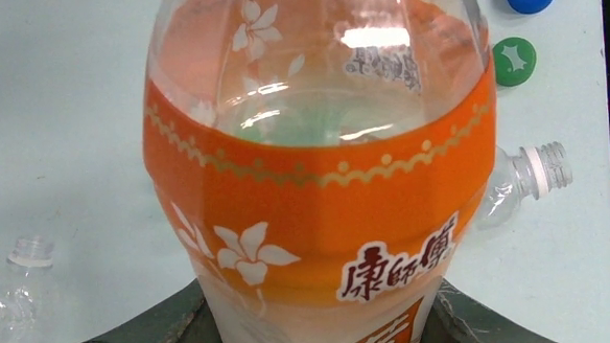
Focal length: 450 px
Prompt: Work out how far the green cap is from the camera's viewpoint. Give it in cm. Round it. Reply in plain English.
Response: 29 centimeters, roughly.

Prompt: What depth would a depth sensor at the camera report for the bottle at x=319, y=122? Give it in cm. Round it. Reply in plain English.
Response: Close to 6 centimeters.

